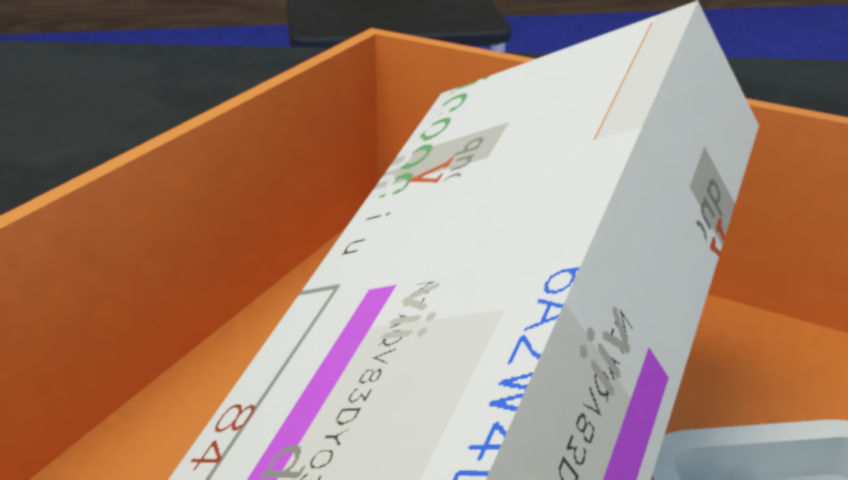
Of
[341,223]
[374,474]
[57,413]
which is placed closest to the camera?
[374,474]

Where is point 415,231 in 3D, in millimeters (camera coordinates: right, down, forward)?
(-2, -2, 208)

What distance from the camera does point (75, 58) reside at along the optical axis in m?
0.522

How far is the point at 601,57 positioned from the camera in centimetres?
22.4

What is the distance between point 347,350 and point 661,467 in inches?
3.50

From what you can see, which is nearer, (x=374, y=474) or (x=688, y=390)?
(x=374, y=474)

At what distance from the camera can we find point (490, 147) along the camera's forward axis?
0.724ft

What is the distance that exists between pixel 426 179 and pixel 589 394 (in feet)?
0.297

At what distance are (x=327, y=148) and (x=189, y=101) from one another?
175 millimetres

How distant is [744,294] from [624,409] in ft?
0.534

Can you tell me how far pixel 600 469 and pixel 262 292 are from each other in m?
0.181

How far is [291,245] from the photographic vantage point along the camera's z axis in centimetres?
31.8

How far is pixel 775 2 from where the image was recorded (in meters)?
3.466

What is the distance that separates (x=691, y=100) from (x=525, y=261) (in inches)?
2.60

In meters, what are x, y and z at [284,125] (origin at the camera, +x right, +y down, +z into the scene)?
(-0.047, -0.038, 0.295)

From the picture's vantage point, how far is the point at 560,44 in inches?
120.44

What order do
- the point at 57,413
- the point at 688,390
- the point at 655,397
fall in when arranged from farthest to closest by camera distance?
the point at 688,390 → the point at 57,413 → the point at 655,397

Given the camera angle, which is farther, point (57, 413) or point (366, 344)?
point (57, 413)

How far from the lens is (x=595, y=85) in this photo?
213 millimetres

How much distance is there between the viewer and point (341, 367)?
18.0 centimetres

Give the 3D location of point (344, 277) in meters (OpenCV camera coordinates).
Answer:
(-0.019, 0.009, 0.212)

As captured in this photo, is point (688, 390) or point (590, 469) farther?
point (688, 390)

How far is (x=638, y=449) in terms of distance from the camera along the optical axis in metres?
0.163
